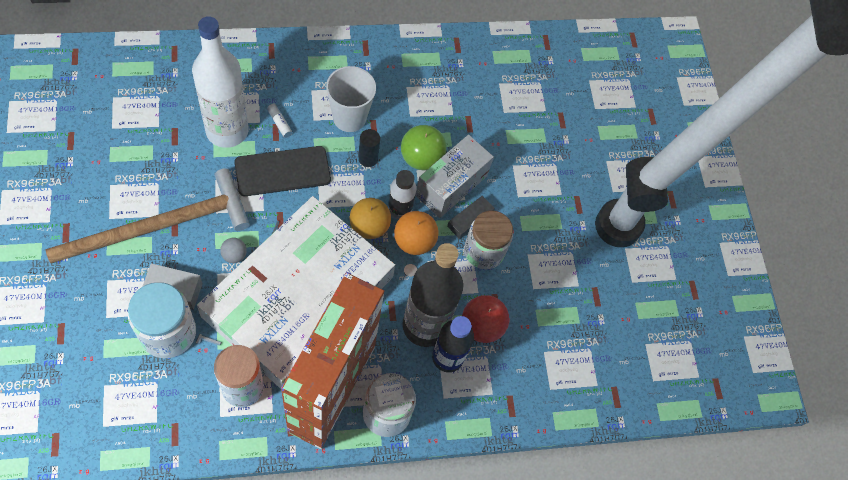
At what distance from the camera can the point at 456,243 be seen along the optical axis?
1.607 meters

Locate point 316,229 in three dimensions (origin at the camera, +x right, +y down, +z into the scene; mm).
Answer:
(-178, -17, 1527)

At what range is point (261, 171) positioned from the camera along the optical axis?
161.7 cm

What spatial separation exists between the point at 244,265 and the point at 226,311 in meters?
0.082

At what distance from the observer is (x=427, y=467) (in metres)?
2.234

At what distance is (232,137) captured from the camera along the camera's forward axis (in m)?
1.612

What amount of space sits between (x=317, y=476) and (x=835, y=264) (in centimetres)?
153.2

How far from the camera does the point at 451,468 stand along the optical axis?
223.9cm

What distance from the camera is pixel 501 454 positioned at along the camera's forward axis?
2265mm

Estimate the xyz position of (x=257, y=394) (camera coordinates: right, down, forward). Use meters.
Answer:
(-0.257, 0.239, 1.429)

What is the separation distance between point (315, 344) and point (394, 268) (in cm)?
32.6

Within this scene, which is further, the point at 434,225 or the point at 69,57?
the point at 69,57

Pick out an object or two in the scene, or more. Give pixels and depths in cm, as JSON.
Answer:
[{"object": "box", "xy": [332, 360], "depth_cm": 122.7}]

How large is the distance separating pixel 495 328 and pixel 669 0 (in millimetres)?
1806

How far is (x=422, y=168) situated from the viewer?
1622mm

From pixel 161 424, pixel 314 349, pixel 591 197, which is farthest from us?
pixel 591 197

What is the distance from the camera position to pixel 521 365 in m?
1.527

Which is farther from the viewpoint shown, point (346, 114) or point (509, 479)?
point (509, 479)
